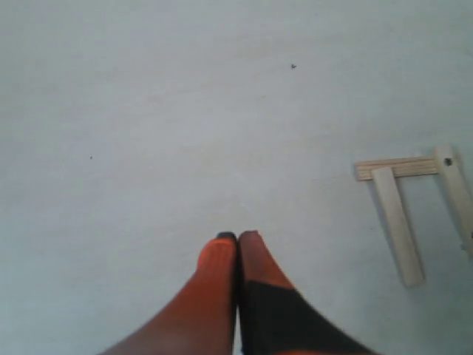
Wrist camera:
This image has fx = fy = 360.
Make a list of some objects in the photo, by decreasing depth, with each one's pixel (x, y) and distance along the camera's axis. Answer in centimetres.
1. wooden stick: [447, 164]; 37.5 cm
2. wooden stick: [418, 166]; 37.1 cm
3. wooden stick: [406, 253]; 34.4 cm

